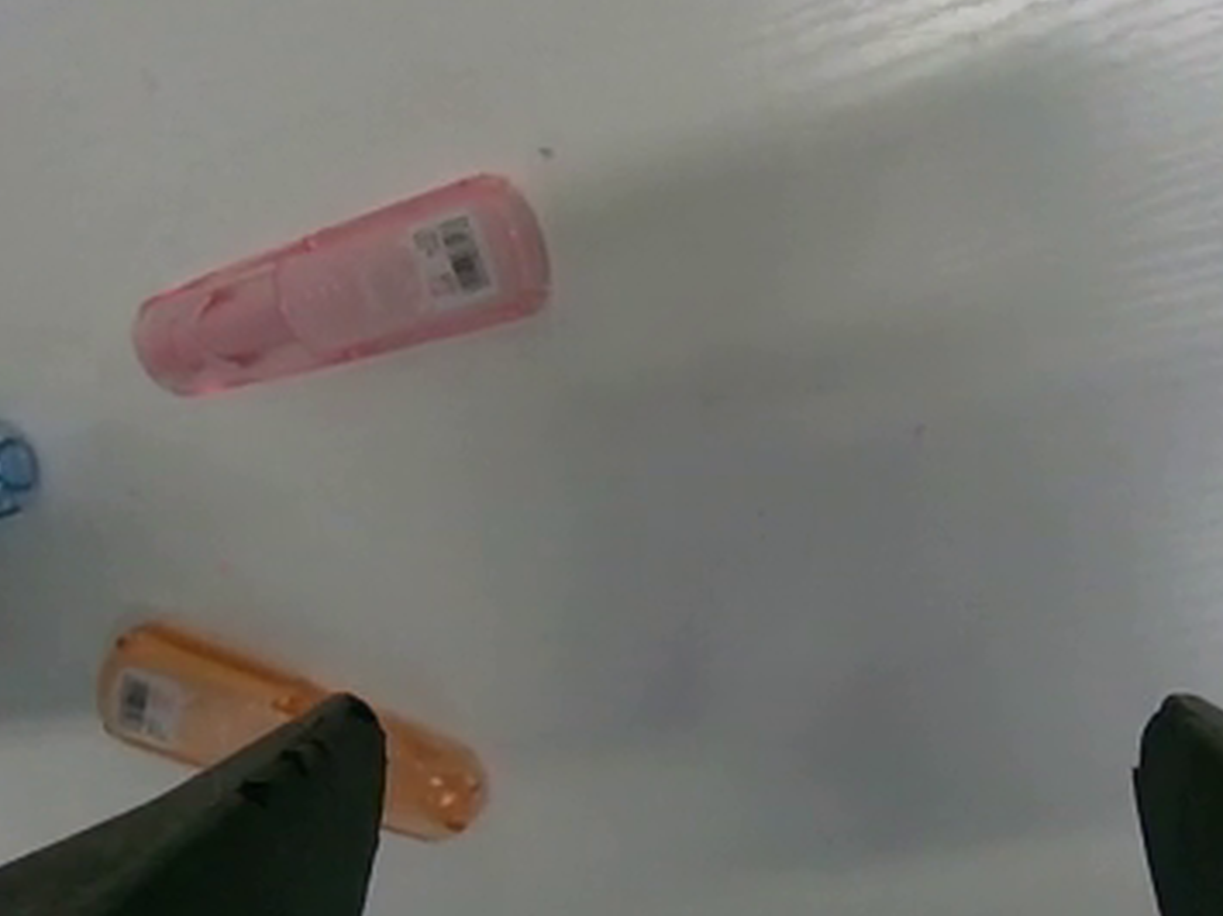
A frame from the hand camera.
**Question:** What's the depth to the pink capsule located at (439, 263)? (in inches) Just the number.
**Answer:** 9.4

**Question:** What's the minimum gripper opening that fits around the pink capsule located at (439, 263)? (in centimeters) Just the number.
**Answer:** 2.3

